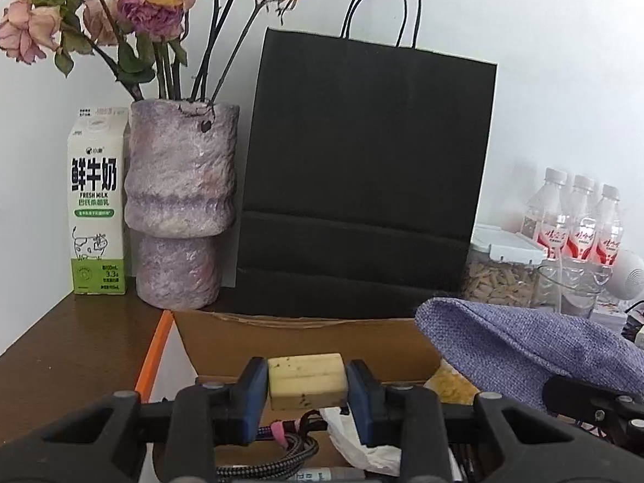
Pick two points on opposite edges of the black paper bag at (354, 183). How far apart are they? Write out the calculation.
True size ≈ 25.0 cm
Edge pixels: (246, 169), (477, 200)
Size in the image = √((477 - 246)² + (200 - 169)²) = 233 px
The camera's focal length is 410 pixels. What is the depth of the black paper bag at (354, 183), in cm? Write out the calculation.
Depth = focal length × true size / size in the image = 410 × 25.0 / 233 = 44.0 cm
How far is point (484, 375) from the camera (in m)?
0.19
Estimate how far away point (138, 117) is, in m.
0.39
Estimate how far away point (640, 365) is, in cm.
13.3
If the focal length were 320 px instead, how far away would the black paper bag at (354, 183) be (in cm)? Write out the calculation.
Depth = focal length × true size / size in the image = 320 × 25.0 / 233 = 34.3 cm
